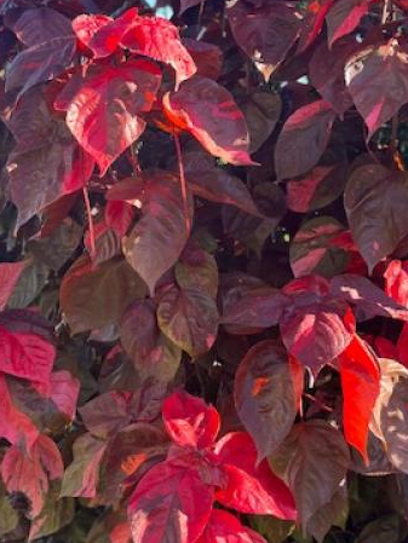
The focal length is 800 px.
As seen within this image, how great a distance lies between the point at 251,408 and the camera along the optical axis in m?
0.74

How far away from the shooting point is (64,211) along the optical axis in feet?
2.63

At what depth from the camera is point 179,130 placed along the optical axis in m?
0.76

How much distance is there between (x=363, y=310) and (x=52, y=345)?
0.31 m

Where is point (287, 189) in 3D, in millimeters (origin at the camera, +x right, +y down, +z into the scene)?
(96, -95, 917)

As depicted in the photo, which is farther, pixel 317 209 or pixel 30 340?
pixel 317 209

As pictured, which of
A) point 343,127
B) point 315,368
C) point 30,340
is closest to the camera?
point 315,368

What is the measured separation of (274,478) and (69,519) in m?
0.34

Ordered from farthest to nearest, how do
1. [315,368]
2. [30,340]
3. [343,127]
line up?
[343,127] > [30,340] > [315,368]

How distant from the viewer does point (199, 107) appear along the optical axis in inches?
28.5

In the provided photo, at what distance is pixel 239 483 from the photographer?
759 millimetres

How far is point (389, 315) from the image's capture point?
0.72 metres

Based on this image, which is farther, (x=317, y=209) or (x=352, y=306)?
(x=317, y=209)

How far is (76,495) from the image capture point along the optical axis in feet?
2.92

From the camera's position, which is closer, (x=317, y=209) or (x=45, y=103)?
(x=45, y=103)

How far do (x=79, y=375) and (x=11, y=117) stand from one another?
37cm

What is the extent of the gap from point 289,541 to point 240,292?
1.26 ft

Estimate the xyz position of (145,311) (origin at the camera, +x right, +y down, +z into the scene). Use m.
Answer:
(-0.06, 0.04, 0.82)

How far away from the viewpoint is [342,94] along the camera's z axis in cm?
79

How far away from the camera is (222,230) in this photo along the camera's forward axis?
38.6 inches

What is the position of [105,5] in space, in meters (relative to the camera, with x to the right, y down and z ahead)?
(-0.13, -0.34, 1.01)

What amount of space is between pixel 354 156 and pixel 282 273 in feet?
0.57

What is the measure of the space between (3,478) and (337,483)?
0.39 meters
